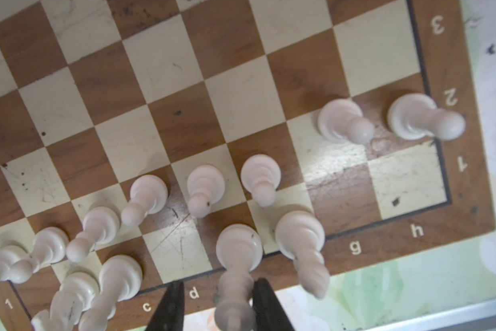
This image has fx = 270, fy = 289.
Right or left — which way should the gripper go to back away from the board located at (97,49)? right
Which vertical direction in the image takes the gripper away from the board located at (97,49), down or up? down
